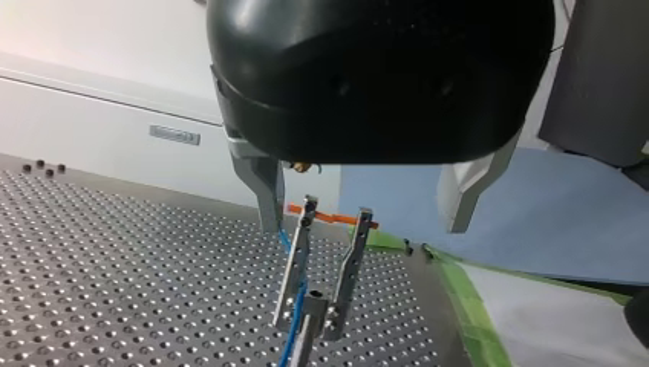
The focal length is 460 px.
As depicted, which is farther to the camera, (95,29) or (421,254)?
(95,29)

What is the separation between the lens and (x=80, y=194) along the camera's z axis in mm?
577

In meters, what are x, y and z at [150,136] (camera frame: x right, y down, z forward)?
(-0.420, -0.144, 1.095)

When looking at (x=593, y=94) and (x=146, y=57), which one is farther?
(x=146, y=57)

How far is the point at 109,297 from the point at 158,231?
0.492 ft

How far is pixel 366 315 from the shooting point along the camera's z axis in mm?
454

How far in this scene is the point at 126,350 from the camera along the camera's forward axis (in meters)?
0.330

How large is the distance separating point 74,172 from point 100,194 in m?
0.096

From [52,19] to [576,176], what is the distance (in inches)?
53.57

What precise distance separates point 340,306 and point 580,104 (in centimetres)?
118.1

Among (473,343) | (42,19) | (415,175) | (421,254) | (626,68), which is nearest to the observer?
(473,343)

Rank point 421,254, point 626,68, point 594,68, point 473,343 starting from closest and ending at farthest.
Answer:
point 473,343, point 421,254, point 626,68, point 594,68

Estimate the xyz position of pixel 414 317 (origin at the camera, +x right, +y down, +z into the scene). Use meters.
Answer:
(0.086, 0.122, 0.474)

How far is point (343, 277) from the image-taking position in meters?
0.205

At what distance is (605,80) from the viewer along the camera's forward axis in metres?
1.093

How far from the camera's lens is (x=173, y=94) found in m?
1.226

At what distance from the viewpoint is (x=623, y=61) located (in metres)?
1.043

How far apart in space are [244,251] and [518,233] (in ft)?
1.646

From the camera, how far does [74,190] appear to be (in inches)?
23.11

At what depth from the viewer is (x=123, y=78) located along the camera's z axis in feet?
4.154

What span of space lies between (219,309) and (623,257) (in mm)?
690

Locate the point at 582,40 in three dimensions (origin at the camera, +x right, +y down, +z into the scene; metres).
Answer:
(0.627, -0.391, 1.158)
